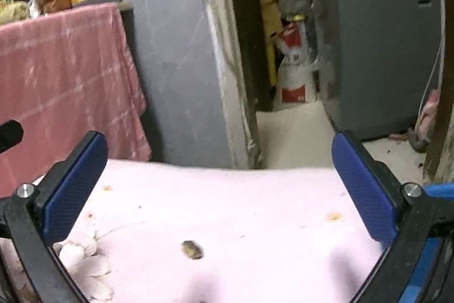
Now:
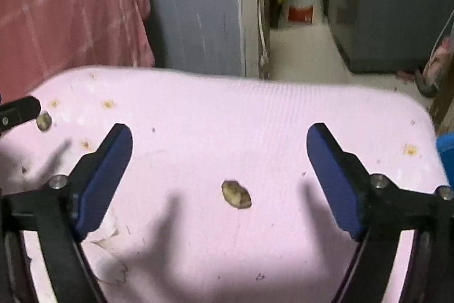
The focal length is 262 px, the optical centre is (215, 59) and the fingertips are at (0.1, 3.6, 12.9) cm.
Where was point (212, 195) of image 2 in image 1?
[174, 250]
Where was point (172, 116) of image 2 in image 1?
[154, 196]
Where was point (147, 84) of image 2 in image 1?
[137, 173]
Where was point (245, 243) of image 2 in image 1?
[195, 280]
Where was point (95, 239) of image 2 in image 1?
[93, 274]
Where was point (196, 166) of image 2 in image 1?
[167, 231]
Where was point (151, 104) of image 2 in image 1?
[139, 187]
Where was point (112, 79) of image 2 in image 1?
[111, 167]
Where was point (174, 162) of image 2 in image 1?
[151, 229]
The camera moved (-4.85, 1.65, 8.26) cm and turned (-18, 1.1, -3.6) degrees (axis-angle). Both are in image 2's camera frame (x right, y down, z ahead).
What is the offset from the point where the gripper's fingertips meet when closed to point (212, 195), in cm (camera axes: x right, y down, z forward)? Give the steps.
In image 1: (174, 250)
Lens distortion: too large to triangulate
Depth by eye ≈ 16.1 cm
Right of the camera ≈ -0.2 cm
Down from the camera ≈ 9.2 cm
From the fingertips = (right, down, depth) − fingertips = (-0.2, 9.2, 16.1) − (0.1, 3.6, 12.9) = (-0.3, 5.6, 3.2) cm
Would closing now pinch that exact spot? no
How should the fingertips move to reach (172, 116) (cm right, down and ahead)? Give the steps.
In image 1: (154, 196)
Lens distortion: too large to triangulate
Depth by eye ≈ 23.4 cm
Right of the camera ≈ -4.0 cm
Down from the camera ≈ 5.2 cm
From the fingertips = (right, down, depth) − fingertips = (-4.0, 5.2, 23.4) − (0.1, 3.6, 12.9) = (-4.1, 1.6, 10.5) cm
Would closing now pinch that exact spot? no
